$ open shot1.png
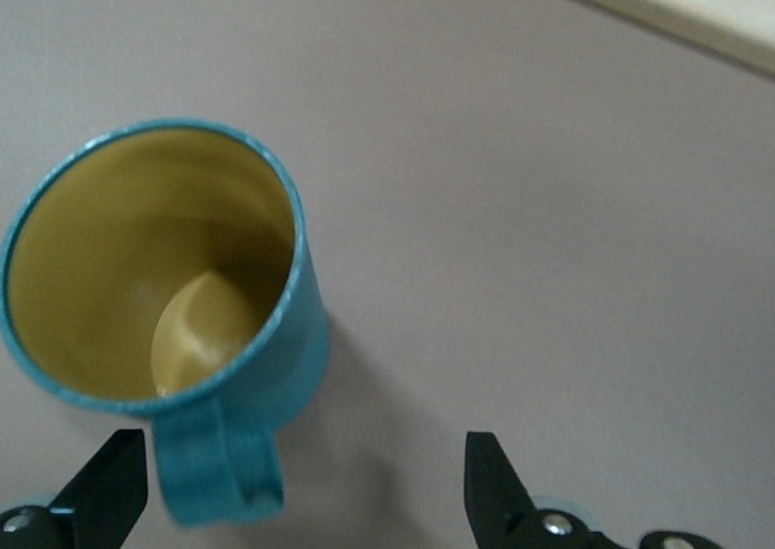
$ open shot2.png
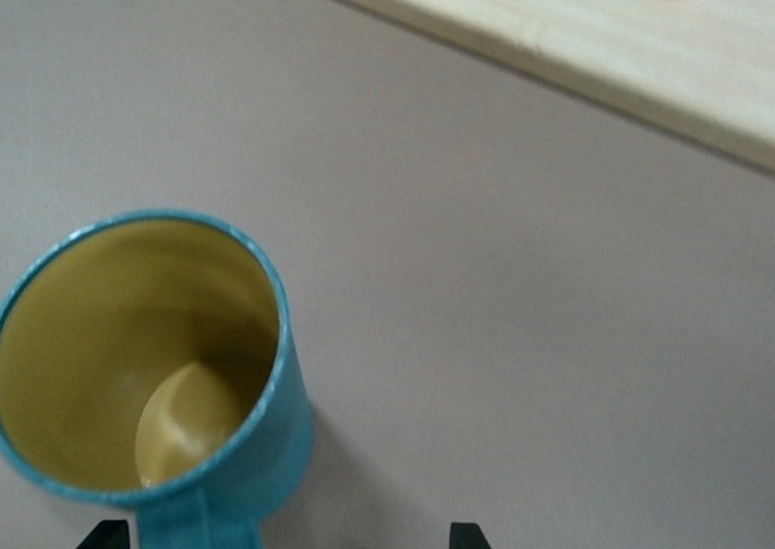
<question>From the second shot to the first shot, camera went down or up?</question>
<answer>down</answer>
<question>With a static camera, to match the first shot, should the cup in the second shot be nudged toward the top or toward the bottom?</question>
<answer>toward the top</answer>
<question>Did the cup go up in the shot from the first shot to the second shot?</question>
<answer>no</answer>
